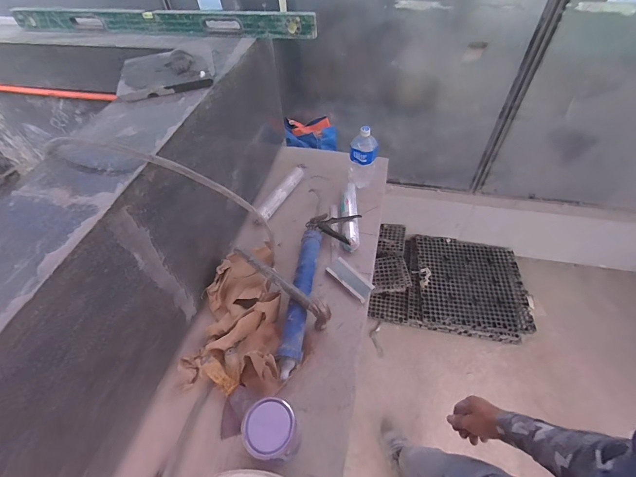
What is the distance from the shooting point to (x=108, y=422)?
24.03 inches

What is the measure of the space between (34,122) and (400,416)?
2.031 metres

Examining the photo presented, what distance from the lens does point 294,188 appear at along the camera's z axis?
3.793 feet

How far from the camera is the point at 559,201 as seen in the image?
154.1 cm

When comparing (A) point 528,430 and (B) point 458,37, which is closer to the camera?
(A) point 528,430

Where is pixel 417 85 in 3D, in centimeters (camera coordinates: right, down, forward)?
(42.2, -65.0, 135.5)

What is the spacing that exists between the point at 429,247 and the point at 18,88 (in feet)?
6.519

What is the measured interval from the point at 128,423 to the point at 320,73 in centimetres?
133.5

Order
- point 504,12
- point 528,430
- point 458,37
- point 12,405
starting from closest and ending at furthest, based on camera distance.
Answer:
point 12,405
point 528,430
point 504,12
point 458,37

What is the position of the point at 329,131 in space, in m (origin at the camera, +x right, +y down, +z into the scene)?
(0.052, -0.498, 1.481)

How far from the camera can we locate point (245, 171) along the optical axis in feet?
3.418

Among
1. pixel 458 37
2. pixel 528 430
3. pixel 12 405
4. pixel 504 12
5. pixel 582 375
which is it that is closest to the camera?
pixel 12 405

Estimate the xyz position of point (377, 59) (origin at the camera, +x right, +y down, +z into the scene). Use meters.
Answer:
(0.237, -0.709, 1.265)

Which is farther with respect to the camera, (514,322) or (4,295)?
(514,322)

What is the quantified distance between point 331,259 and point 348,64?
0.850 meters

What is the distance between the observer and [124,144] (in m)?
0.618

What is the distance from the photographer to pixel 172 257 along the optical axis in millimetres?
712

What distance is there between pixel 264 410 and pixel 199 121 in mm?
622

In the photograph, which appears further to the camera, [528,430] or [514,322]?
[514,322]

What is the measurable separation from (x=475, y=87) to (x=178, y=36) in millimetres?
1095

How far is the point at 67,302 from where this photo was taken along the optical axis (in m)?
0.468

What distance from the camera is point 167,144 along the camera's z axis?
2.033 feet

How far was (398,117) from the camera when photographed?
4.822 feet
